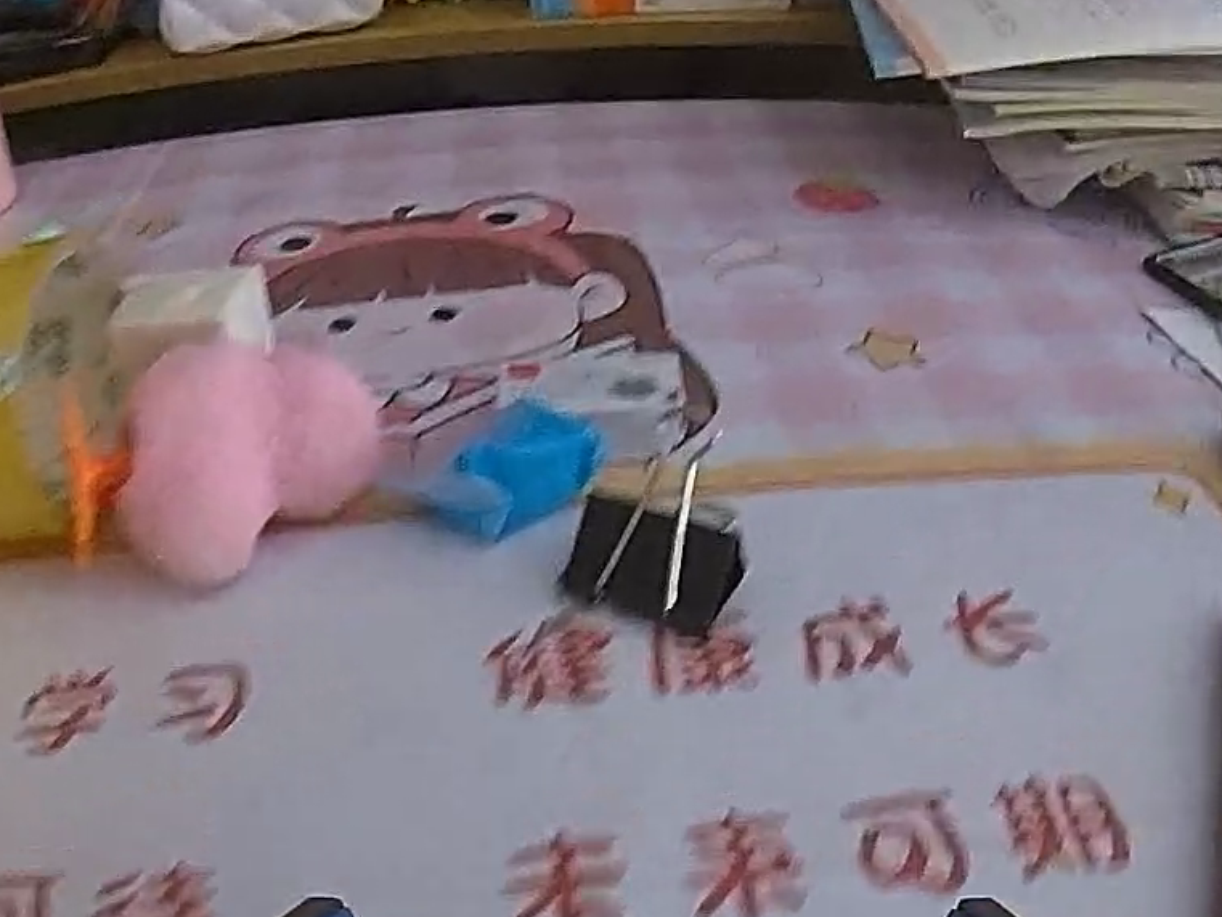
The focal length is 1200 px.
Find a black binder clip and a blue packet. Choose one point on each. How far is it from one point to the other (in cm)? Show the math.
Black binder clip: pixel (652, 553), depth: about 29.3 cm
Blue packet: pixel (516, 471), depth: about 31.2 cm
Difference across the image: about 4.2 cm
Depth difference = 31.2 - 29.3 = 1.9 cm
Distance = sqrt(difference across the image^2 + depth difference^2) = sqrt(4.2^2 + 1.9^2) = 4.6 cm
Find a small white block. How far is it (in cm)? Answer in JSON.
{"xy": [193, 313], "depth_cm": 31.8}
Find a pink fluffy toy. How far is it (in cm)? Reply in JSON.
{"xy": [249, 466], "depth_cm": 29.3}
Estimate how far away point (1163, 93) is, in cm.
42.6
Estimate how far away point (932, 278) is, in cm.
43.7
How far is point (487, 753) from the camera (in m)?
0.27
